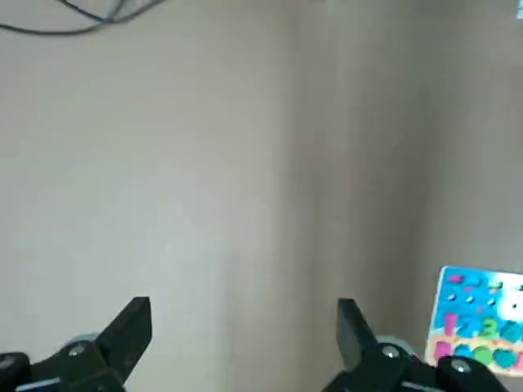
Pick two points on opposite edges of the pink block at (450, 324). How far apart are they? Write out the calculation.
True size ~ 3.9 cm
Opposite edges: (450, 336), (451, 314)
Size in pixels = sqrt((451 - 450)**2 + (336 - 314)**2) = 22 px
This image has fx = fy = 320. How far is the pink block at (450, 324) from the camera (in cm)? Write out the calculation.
Distance from the camera = focal length * true size / size in pixels = 320 * 3.9 / 22 = 56.7 cm
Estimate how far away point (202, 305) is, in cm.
54.3
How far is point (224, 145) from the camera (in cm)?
52.2
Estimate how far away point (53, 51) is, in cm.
50.6
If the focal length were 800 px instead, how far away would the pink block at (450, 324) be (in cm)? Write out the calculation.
Distance from the camera = focal length * true size / size in pixels = 800 * 3.9 / 22 = 141.8 cm
